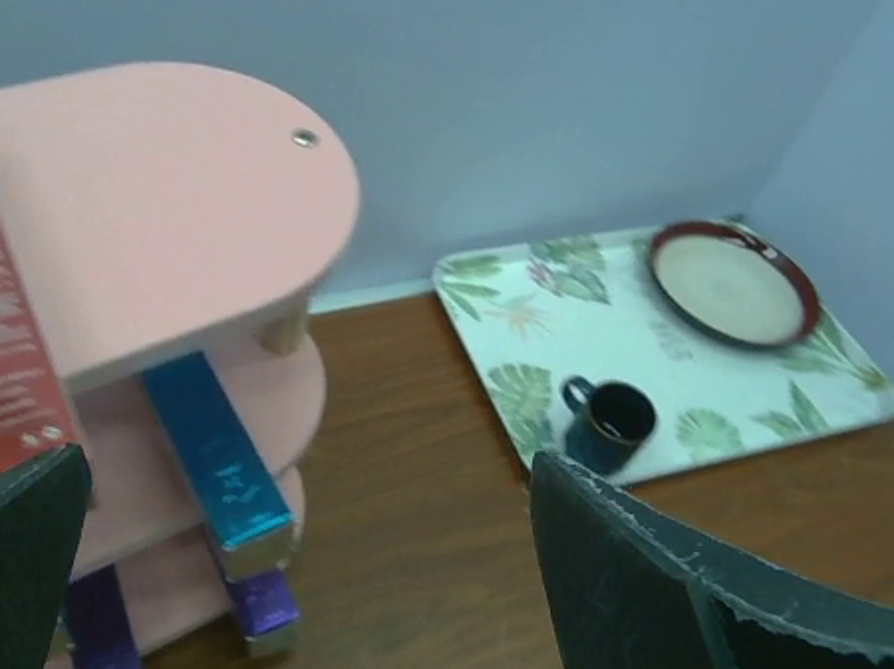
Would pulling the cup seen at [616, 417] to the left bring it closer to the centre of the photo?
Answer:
Yes
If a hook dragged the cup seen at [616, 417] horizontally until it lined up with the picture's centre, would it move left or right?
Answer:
Left
